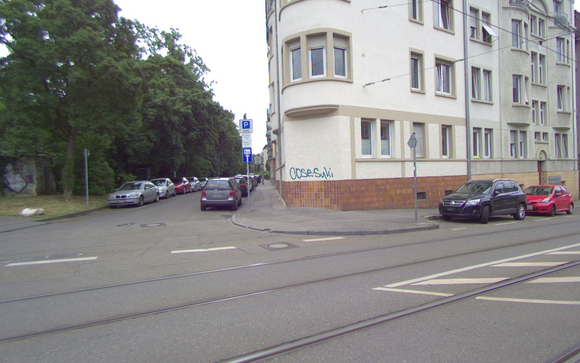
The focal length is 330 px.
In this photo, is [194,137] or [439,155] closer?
[439,155]

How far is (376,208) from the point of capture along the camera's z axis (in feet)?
47.2

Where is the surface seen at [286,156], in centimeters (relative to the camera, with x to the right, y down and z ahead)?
(-13, -107, 1499)

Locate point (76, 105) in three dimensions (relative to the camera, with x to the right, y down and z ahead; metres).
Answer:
(-10.97, -3.74, 17.43)

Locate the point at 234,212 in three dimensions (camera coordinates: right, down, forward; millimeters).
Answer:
(-2347, 1271, 14238)

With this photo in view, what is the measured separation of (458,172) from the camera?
704 inches

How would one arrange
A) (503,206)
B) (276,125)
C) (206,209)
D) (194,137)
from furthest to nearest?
(194,137) > (276,125) > (206,209) > (503,206)

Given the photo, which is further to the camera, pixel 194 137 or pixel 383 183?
pixel 194 137

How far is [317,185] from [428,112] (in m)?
7.26

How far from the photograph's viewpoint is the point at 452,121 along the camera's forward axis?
58.0ft

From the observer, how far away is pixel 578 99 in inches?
1096

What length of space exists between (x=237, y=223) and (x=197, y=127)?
28.8 m

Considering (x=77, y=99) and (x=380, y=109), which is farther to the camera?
(x=77, y=99)

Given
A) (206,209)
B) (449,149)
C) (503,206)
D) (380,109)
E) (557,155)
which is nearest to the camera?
(503,206)

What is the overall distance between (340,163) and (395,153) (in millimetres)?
3301

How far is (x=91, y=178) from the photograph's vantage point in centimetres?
2269

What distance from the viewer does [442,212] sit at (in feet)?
44.8

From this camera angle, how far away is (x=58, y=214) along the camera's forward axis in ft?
48.7

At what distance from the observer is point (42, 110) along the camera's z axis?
17232 millimetres

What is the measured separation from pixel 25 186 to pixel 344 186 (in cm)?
1878

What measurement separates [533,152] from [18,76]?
3031 centimetres

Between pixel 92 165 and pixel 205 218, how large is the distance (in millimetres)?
14808

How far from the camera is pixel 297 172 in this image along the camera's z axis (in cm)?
1480
